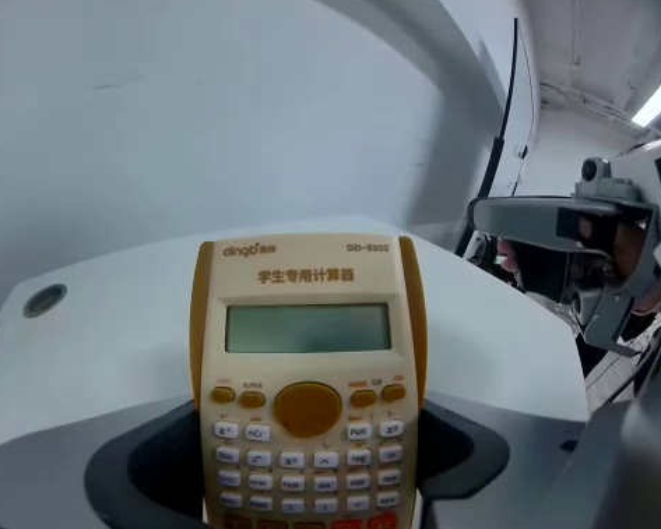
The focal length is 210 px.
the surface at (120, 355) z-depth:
12.8 cm
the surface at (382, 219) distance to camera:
90.8 cm
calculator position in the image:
(306, 391)
